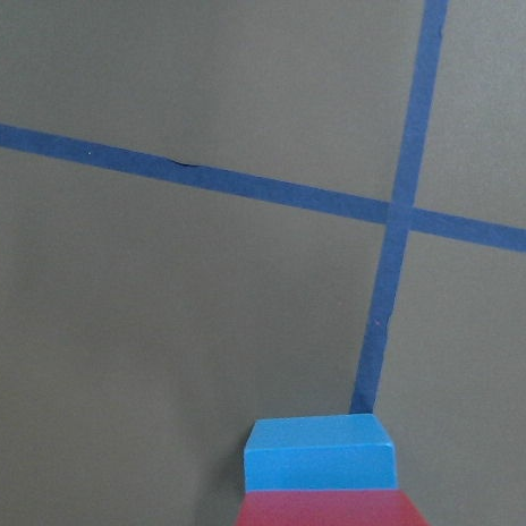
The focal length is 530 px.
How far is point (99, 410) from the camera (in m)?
0.221
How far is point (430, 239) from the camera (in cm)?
22.4
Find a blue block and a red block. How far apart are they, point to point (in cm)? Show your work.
Blue block: pixel (322, 452), depth ≈ 17.0 cm
Red block: pixel (367, 516), depth ≈ 14.3 cm
Gap in the image plane ≈ 1.4 cm
Depth gap = 17.0 - 14.3 = 2.7 cm
Total distance = sqrt(gap in the image plane^2 + depth gap^2) = sqrt(1.4^2 + 2.7^2) = 3.0 cm
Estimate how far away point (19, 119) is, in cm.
22.8
